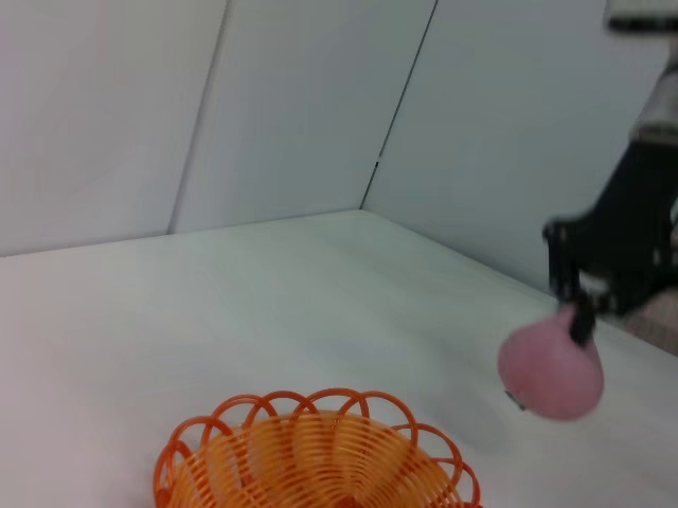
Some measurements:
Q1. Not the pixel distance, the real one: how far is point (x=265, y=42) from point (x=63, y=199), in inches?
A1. 9.2 in.

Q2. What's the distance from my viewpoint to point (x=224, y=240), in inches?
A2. 25.2 in.

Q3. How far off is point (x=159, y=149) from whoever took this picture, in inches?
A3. 21.6 in.

